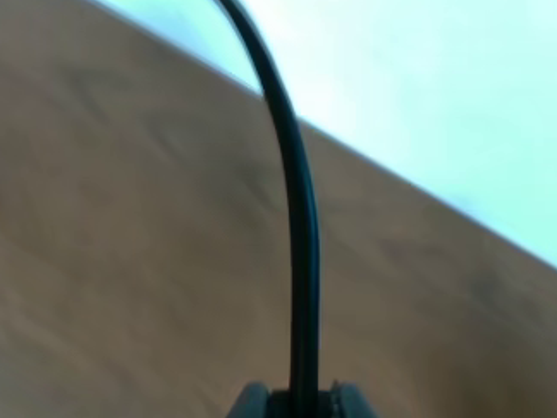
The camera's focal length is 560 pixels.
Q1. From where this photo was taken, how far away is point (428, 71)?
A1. 0.557 m

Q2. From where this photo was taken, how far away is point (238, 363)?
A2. 0.529 m

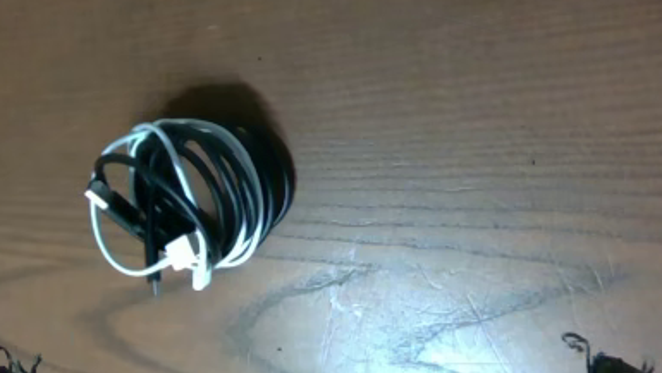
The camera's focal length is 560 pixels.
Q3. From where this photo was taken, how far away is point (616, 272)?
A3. 0.253 m

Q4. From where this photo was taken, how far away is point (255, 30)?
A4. 0.281 m

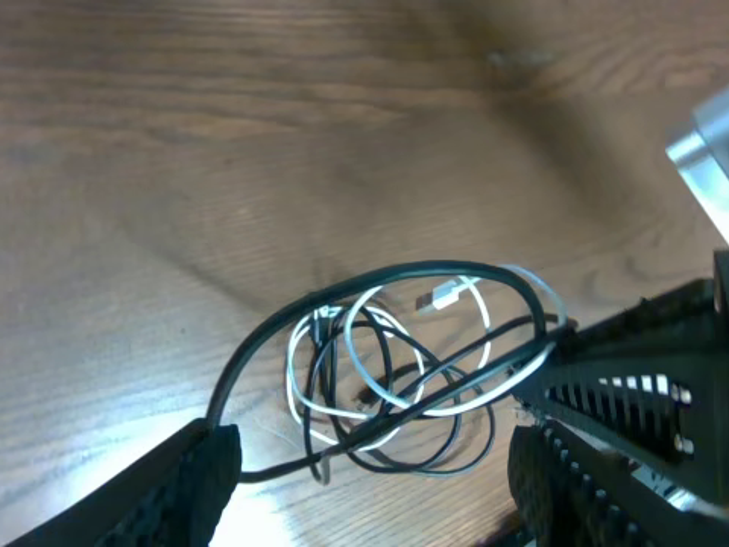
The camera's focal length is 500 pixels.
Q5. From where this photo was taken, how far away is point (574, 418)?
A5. 0.189 m

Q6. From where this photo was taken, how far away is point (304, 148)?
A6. 0.375 m

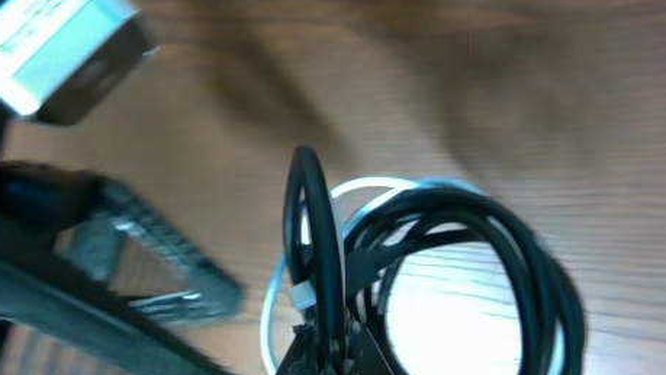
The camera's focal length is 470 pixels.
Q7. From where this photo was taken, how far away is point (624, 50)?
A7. 0.240 m

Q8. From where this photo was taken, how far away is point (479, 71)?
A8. 0.265 m

